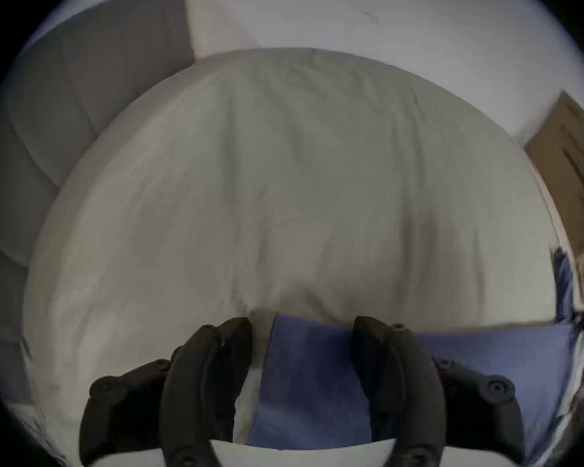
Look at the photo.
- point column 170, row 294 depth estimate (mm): 102
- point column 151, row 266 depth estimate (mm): 110
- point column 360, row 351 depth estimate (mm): 83
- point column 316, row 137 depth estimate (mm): 161
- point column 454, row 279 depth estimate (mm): 101
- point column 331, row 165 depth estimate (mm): 144
